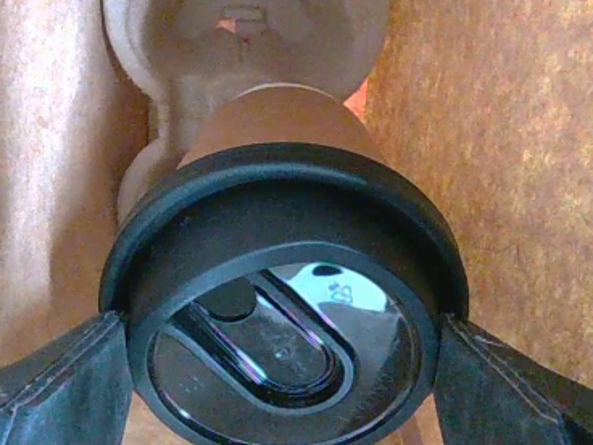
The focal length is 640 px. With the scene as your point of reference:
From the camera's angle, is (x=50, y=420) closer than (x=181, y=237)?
Yes

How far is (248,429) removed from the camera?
138 millimetres

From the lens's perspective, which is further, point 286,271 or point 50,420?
point 286,271

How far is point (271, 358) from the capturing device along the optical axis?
0.430ft

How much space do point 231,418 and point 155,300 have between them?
3.6 centimetres

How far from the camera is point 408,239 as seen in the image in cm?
13.1

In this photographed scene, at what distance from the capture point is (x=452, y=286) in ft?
0.45

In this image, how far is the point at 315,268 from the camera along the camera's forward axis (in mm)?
121

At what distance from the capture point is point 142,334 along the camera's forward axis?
0.12m

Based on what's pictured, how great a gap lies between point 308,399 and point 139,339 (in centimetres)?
4.0

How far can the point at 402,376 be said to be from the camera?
4.86 inches

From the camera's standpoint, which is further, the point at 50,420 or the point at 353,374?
the point at 353,374

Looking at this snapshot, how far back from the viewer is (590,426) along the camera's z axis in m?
0.08

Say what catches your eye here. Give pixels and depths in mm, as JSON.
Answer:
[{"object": "takeout coffee", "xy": [279, 307], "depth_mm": 125}]

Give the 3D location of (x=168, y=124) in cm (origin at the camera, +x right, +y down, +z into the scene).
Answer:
(-5.0, -3.8, 24.5)

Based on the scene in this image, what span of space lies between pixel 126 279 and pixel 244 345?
29mm

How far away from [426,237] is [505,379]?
0.04 meters

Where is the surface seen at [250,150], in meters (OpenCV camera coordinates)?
(-0.009, -0.014, 0.128)
